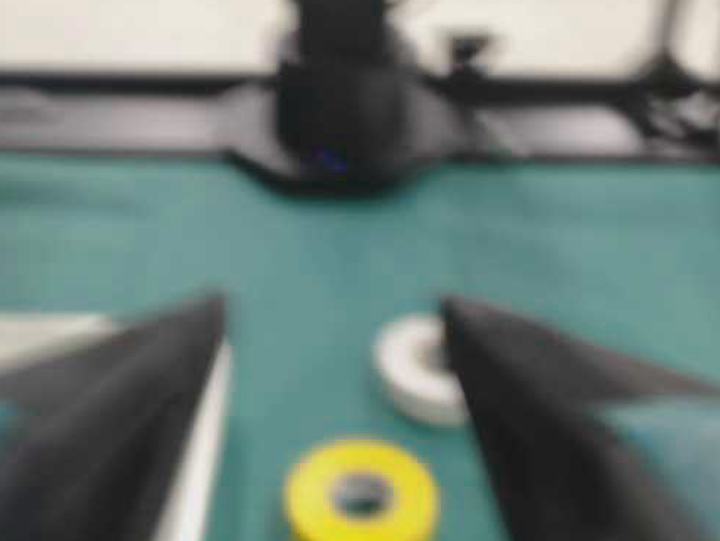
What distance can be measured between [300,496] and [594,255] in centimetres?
33.5

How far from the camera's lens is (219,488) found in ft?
1.659

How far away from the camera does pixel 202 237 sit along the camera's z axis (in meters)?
0.713

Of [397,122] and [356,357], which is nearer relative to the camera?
[356,357]

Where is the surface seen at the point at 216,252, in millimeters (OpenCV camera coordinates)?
(-107, -14, 698)

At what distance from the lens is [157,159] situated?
816mm

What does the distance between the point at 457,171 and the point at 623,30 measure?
237.5 centimetres

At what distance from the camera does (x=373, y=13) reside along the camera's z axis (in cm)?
74.5

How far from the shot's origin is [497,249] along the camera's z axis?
712 millimetres

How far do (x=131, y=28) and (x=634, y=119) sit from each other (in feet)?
7.811

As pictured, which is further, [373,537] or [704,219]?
[704,219]

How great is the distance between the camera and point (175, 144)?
0.825m

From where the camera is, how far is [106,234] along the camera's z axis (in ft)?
2.342

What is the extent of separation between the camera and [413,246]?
71.2 cm

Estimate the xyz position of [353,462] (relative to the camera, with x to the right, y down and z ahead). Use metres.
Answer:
(-0.004, 0.102, 0.499)

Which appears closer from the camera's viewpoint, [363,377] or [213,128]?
[363,377]

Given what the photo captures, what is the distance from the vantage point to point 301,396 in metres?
0.570

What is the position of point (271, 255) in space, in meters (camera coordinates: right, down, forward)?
(-0.066, -0.012, 0.696)

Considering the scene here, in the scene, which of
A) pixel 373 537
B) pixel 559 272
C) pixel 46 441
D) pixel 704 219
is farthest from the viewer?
pixel 704 219

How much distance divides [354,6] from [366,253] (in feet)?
0.657

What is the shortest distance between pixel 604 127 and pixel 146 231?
1.462ft

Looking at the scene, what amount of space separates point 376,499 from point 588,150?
0.454 metres

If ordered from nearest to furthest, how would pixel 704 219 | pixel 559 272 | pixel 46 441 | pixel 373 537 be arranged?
1. pixel 46 441
2. pixel 373 537
3. pixel 559 272
4. pixel 704 219
